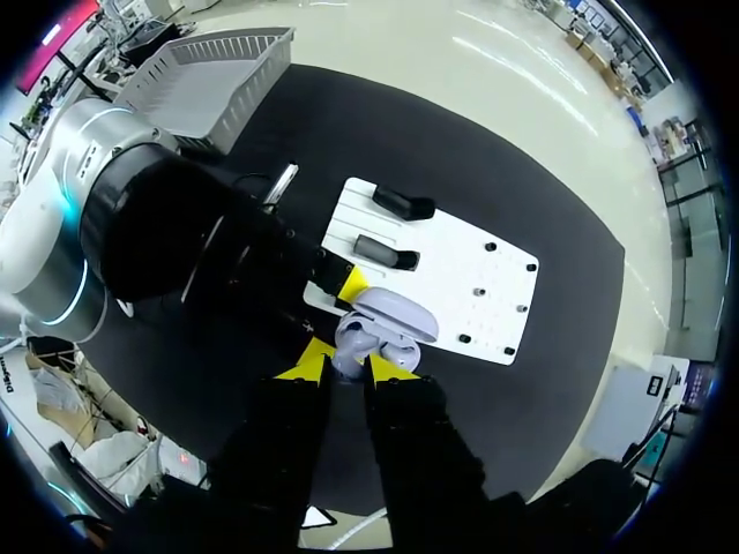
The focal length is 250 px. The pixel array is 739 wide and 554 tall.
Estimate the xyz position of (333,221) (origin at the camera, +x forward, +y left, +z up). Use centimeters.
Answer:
(27.2, 2.5, 5.5)

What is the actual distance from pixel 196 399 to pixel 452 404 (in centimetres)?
34.6

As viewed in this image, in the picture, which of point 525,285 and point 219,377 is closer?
point 219,377

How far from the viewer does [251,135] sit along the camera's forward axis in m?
0.281

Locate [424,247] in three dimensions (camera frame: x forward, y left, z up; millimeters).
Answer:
(276, -80, 26)

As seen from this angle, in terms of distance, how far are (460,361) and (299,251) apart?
24.9cm

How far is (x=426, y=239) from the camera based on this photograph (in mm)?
277

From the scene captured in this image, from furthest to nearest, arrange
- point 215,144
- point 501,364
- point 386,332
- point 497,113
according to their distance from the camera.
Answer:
point 497,113, point 501,364, point 215,144, point 386,332

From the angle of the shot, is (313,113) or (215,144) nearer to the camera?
(215,144)

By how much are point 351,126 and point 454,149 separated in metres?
0.147

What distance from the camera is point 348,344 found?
0.413ft

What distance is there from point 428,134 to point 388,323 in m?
0.290

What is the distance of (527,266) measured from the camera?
0.924ft

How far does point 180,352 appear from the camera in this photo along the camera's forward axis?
252 millimetres

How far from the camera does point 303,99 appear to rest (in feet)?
0.951

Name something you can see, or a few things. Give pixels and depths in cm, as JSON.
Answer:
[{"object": "case", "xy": [395, 317], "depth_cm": 11.7}]

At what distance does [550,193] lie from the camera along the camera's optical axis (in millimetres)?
303

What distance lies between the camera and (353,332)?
12.7cm
